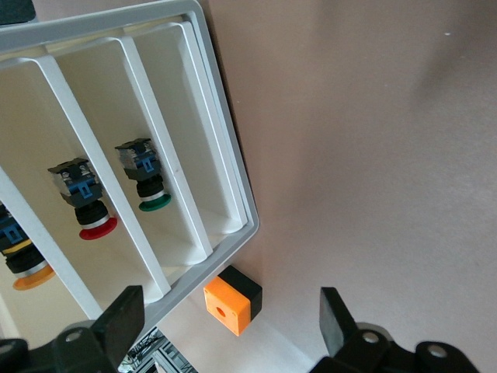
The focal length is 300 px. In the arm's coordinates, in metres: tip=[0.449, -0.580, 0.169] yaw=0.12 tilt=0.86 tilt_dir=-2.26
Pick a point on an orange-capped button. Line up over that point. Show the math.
Orange-capped button: pixel (30, 274)
Spot straight below the gripper: (363, 167)
Offset right in the image ≈ -0.184 m
Offset up in the image ≈ -0.063 m
Image right, in the arm's axes = (cos(yaw), sin(yaw)) = (cos(0.12), sin(0.12)) = (0.993, 0.120)
Image up, in the arm's axes = (-sin(yaw), cos(yaw)) = (-0.120, 0.993)
Move = offset right · image right + offset up · image up = -0.184 · (0.993, 0.120) + (-0.063) · (-0.120, 0.993) = (-0.175, -0.085) m
New position = tip + move = (0.449, -0.580) + (-0.175, -0.085) = (0.274, -0.665) m
Distance to move = √((-0.175)² + (-0.085)²) = 0.195 m
Lined up before the move (within 0.02 m)? 0.195 ≥ 0.02, so no
